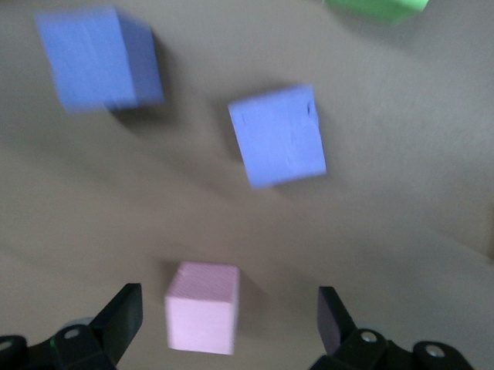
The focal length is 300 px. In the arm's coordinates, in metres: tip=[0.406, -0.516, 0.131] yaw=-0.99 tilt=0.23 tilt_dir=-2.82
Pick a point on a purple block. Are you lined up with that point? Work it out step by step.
Purple block: at (275, 123)
Going straight down, the gripper lands at: (247, 207)
Offset right in the picture: about 0.025 m
Offset up in the picture: about 0.088 m
Picture right, in the arm's axes = (cos(yaw), sin(yaw)) = (cos(-0.99), sin(-0.99)) = (0.549, -0.836)
Picture up, in the arm's axes = (-sin(yaw), cos(yaw)) = (0.836, 0.549)
Move = offset right * picture right + offset up * picture up = 0.025 * (0.549, -0.836) + 0.088 * (0.836, 0.549) = (0.087, 0.027) m
New position = tip + move = (0.406, -0.516) + (0.087, 0.027) = (0.493, -0.489) m
Length of the move = sqrt(0.087^2 + 0.027^2) = 0.091 m
Lined up (within 0.02 m)? 0.091 >= 0.02, so no
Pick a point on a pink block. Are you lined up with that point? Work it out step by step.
Pink block: at (201, 298)
Going straight down, the gripper lands at: (247, 207)
Offset right in the picture: about -0.038 m
Offset up in the picture: about -0.067 m
Picture right, in the arm's axes = (cos(yaw), sin(yaw)) = (cos(-0.99), sin(-0.99)) = (0.549, -0.836)
Picture up, in the arm's axes = (-sin(yaw), cos(yaw)) = (0.836, 0.549)
Move = offset right * picture right + offset up * picture up = -0.038 * (0.549, -0.836) + (-0.067) * (0.836, 0.549) = (-0.077, -0.005) m
New position = tip + move = (0.406, -0.516) + (-0.077, -0.005) = (0.329, -0.521) m
Length of the move = sqrt((-0.077)^2 + (-0.005)^2) = 0.077 m
Lined up (within 0.02 m)? 0.077 >= 0.02, so no
